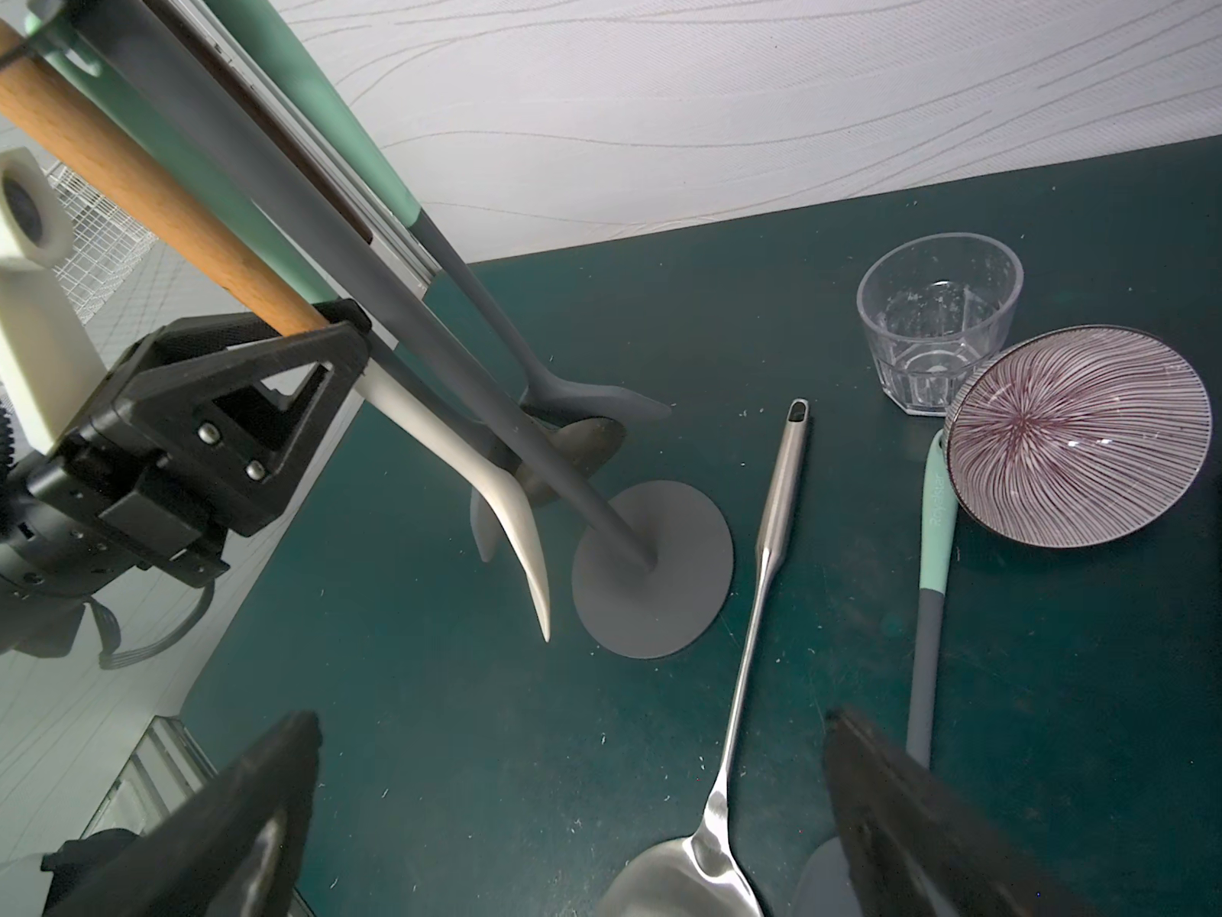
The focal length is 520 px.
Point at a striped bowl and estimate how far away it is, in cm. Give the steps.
Position in the image: (1078, 425)
Edges: (1053, 331), (1105, 541)
Span in pixels = sqrt((1105 - 1053)^2 + (541 - 331)^2) = 216 px
Real span: about 11.1 cm
Depth = focal length * real span / span in pixels = 520 * 11.1 / 216 = 26.7 cm
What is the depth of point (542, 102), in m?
0.591
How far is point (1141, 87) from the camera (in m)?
0.369
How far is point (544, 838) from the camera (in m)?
0.358
